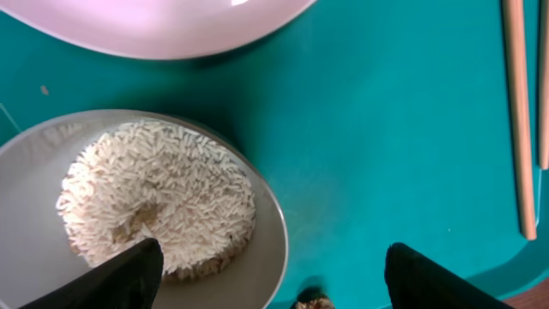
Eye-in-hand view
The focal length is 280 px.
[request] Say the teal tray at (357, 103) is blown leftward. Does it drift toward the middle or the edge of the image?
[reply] the middle
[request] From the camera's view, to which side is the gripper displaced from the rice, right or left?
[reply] right
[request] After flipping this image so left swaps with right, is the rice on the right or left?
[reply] right
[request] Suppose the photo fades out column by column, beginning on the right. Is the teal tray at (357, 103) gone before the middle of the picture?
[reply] yes
